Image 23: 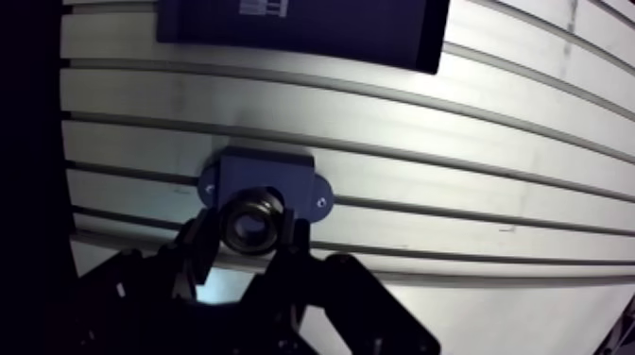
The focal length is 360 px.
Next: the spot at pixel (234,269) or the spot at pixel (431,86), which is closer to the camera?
the spot at pixel (431,86)
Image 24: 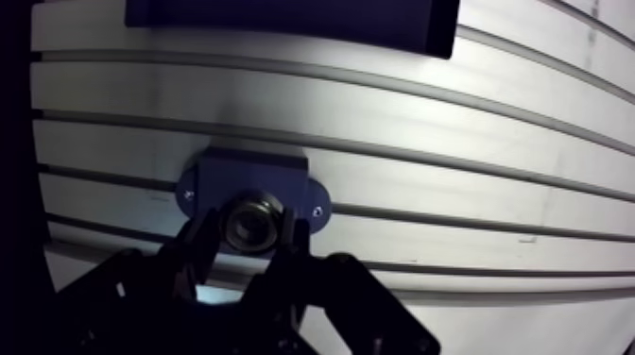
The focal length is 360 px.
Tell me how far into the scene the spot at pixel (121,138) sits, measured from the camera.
around 252 mm
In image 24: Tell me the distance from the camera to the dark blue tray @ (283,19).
around 218 mm
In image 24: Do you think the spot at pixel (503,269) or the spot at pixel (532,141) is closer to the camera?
the spot at pixel (532,141)
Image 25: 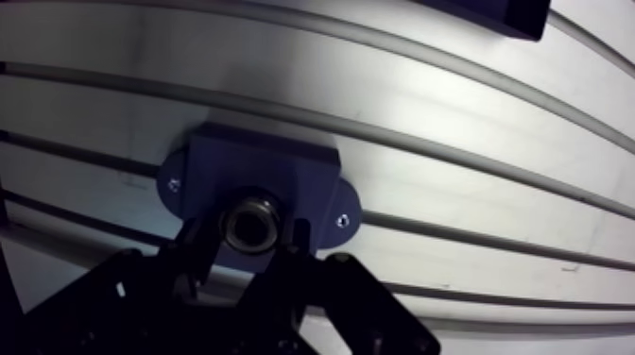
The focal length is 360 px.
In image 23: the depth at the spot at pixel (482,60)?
around 279 mm
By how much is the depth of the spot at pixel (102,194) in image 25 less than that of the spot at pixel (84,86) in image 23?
61 mm
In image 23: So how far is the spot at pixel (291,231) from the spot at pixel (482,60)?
around 238 mm
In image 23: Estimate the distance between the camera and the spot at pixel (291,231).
around 157 mm
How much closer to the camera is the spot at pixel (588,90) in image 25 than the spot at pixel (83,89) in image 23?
93 mm
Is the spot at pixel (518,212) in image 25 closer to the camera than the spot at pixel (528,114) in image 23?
yes
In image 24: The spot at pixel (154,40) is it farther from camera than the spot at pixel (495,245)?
no
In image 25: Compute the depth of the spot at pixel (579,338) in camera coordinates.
around 264 mm
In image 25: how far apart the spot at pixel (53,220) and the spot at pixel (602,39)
around 399 mm
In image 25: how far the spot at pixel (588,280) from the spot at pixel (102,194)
around 391 mm
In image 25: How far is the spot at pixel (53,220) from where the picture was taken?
around 217 mm
